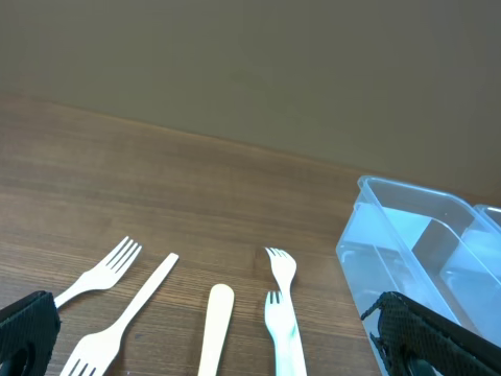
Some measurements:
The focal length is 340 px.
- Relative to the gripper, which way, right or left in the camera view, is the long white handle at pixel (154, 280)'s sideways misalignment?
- left
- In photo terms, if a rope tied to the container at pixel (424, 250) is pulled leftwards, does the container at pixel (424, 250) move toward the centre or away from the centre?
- toward the centre
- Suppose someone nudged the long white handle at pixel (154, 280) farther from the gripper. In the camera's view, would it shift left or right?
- left
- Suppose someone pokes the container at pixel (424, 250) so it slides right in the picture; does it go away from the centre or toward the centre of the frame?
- away from the centre
